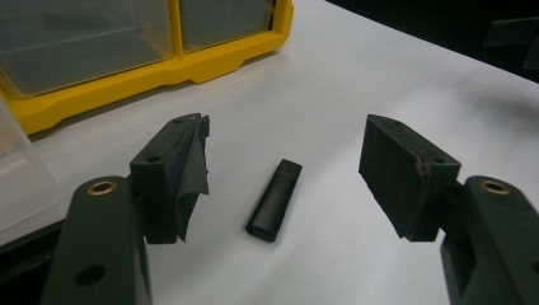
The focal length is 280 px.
Prompt: How wide must the gripper open to fit around the small black stick @ x=275, y=198?
Response: approximately 1.5 centimeters

